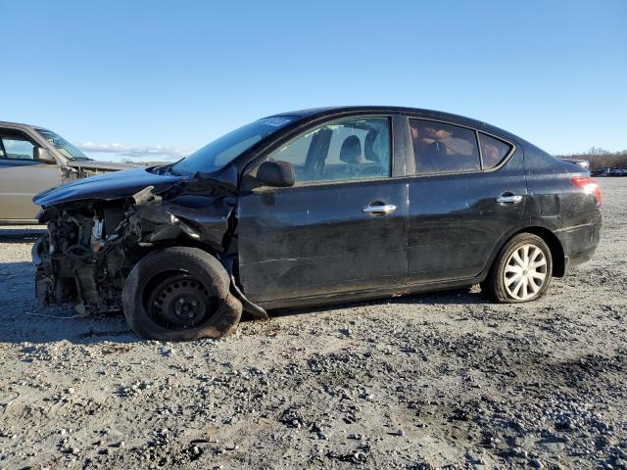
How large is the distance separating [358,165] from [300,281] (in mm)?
1114

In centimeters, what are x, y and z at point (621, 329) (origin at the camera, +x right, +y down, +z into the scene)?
(254, 78, 441)

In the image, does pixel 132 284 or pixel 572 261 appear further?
pixel 572 261

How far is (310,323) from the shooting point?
180 inches

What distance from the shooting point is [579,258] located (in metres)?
5.40

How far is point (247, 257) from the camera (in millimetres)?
4188

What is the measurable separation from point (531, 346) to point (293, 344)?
70.6 inches

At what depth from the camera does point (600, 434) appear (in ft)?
9.07

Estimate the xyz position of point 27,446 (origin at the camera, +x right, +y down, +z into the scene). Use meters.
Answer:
(-1.41, 1.04, 2.63)

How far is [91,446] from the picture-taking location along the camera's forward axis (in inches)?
104

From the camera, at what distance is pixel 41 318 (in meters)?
4.63

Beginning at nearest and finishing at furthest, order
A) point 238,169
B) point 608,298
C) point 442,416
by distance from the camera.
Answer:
point 442,416
point 238,169
point 608,298

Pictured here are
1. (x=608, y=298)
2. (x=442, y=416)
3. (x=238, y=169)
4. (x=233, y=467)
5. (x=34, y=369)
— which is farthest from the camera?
(x=608, y=298)

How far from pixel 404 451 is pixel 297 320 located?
2.16m

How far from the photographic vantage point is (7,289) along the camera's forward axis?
18.3 feet

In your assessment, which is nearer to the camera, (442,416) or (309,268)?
(442,416)

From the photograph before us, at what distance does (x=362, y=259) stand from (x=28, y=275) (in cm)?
413

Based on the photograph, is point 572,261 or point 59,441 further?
point 572,261

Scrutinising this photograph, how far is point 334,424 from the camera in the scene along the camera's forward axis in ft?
9.39

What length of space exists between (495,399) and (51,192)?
3998mm

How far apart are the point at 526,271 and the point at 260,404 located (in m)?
3.22

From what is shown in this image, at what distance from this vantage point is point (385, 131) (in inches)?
186

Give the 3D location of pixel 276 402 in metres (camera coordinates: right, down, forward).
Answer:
(-0.21, 0.98, 3.11)
